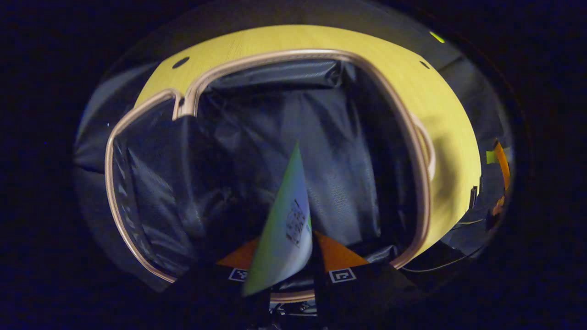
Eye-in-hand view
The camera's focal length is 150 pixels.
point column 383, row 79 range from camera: 6.2 in
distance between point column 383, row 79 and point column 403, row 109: 2.5 in
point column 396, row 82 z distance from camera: 6.8 in
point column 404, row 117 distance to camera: 6.2 in
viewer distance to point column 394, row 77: 6.7 in
